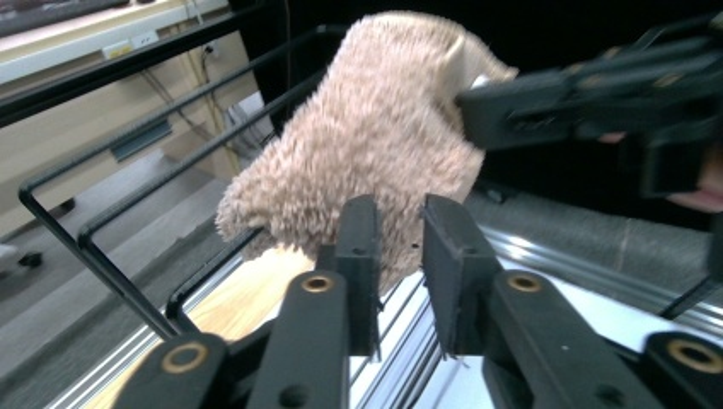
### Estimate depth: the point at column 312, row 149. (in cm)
Roughly 11.5 cm.

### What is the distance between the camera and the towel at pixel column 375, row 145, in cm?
Roughly 12.6 cm.

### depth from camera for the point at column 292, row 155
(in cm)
Roughly 11.2 cm.

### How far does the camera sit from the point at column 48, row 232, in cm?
Roughly 150.8 cm.

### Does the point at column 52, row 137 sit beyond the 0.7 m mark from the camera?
Yes.

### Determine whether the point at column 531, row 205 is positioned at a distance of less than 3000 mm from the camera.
Yes.

